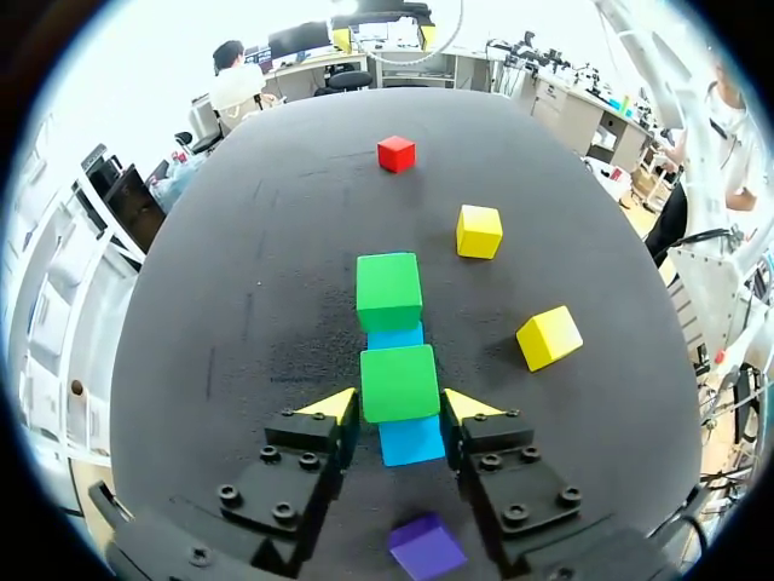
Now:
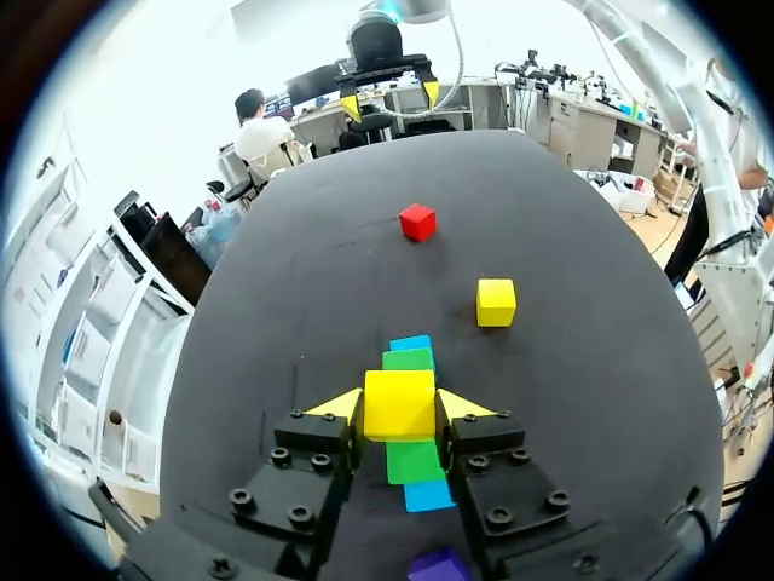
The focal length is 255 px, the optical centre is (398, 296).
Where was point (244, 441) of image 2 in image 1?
[190, 385]
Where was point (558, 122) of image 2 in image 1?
[542, 102]
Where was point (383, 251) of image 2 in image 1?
[357, 178]
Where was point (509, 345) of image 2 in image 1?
[492, 275]
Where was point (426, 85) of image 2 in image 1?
[423, 28]
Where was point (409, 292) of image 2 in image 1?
[382, 217]
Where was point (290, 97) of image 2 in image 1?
[271, 50]
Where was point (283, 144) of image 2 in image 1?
[257, 96]
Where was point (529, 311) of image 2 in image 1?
[511, 247]
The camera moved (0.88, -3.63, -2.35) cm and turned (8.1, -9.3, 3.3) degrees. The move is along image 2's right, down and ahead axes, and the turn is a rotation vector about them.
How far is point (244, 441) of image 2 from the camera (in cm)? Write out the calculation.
Same point in image 1: (190, 385)
Lens distortion: too large to triangulate
Estimated depth ≈ 18.0 cm
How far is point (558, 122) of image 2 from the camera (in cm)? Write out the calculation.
Same point in image 1: (542, 102)
Lens distortion: too large to triangulate
Estimated depth ≈ 129.1 cm
